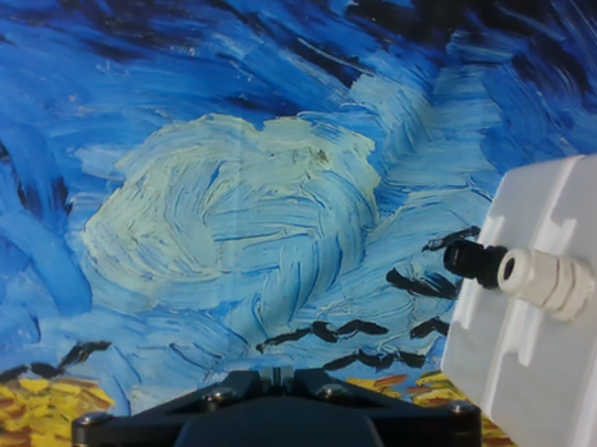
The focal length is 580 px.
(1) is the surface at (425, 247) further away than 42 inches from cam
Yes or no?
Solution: No.
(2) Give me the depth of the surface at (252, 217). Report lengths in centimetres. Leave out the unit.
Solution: 43.7
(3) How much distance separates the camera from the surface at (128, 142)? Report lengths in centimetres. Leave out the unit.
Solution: 43.2
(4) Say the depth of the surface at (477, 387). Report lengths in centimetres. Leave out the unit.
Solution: 37.2
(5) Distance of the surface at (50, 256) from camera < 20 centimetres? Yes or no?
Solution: No.
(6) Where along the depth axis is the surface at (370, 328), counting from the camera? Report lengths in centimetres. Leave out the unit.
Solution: 44.2
